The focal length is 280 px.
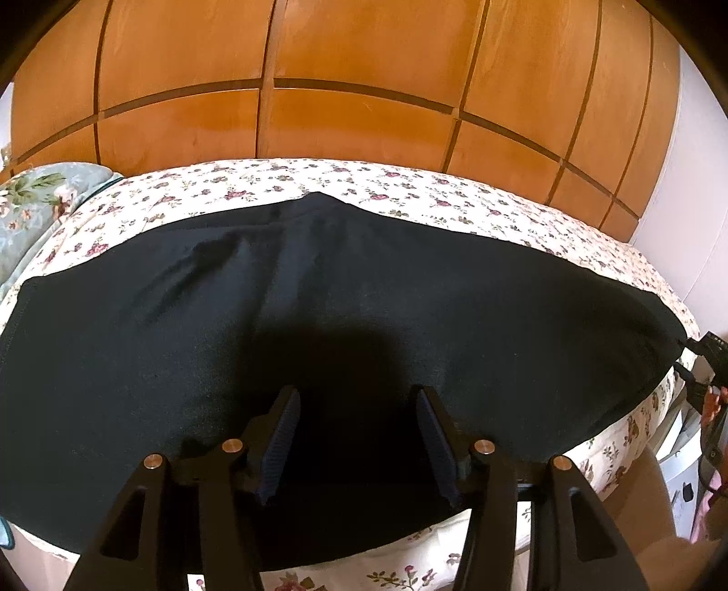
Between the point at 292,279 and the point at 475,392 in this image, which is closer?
the point at 475,392

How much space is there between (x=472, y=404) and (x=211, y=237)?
19.4 centimetres

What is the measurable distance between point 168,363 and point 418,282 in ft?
0.518

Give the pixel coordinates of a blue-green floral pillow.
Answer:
(32, 205)

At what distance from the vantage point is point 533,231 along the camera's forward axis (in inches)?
15.11

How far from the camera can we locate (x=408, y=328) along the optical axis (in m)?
0.159

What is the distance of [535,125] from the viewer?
0.479m

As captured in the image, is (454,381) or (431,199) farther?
(431,199)

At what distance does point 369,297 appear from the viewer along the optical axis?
0.169 m

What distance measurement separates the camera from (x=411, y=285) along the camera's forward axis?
18.1cm

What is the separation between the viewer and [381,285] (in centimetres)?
17.7

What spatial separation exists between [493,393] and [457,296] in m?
0.071

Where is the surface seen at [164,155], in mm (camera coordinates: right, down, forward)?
(-392, -322, 393)

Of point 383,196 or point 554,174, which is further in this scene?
point 554,174

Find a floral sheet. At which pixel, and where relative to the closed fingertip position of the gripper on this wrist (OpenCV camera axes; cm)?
(410, 191), offset (7.8, -22.2, 26.0)

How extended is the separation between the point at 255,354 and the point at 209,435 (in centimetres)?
4.6

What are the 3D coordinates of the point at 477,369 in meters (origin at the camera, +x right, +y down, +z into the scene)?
(0.068, 0.031, 0.147)

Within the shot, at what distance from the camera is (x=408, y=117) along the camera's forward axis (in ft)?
1.510

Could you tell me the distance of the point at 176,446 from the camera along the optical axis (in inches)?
3.57
